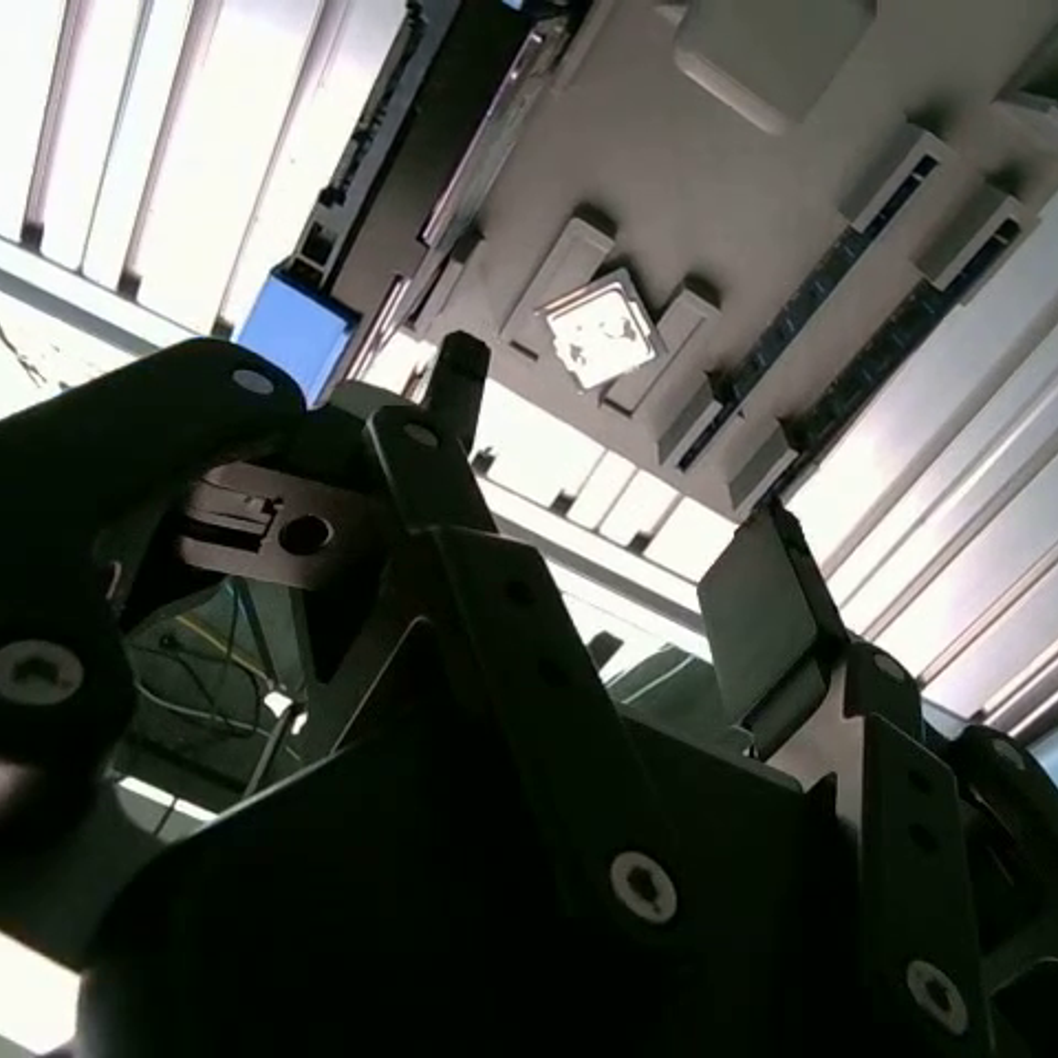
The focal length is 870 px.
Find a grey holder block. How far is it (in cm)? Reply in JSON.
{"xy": [583, 247], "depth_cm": 31.4}
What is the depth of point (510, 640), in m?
0.08
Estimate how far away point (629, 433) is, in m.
0.36
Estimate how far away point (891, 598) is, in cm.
40.3
